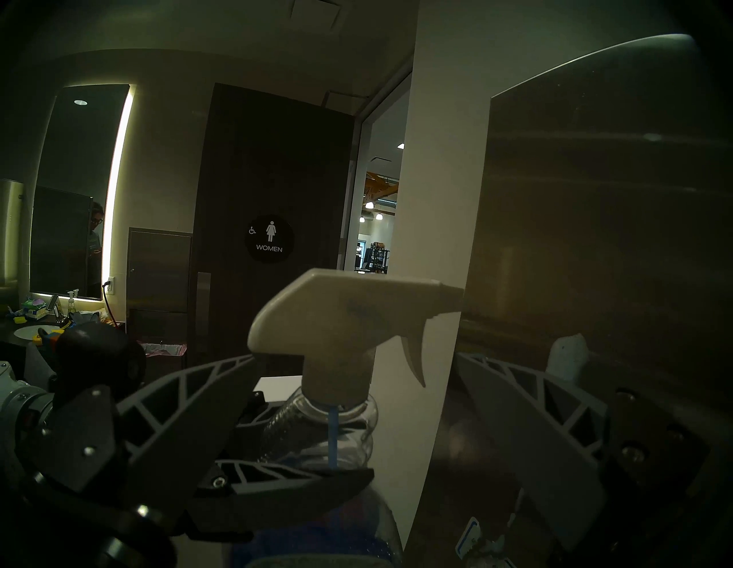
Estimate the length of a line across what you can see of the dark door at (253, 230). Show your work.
Physical size: about 89.0 cm
Opposite edges: (193, 223), (338, 242)
Size in the image = sqrt((338 - 193)^2 + (242 - 223)^2) = 146 px
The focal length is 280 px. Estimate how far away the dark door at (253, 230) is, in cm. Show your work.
Distance from the camera = focal length * physical size / size in the image = 280 * 89.0 / 146 = 170.7 cm
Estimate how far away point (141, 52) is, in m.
1.365
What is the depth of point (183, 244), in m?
1.679
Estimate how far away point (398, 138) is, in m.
2.816
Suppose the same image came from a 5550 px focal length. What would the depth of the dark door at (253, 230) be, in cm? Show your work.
Distance from the camera = focal length * physical size / size in the image = 5550 * 89.0 / 146 = 3383.2 cm
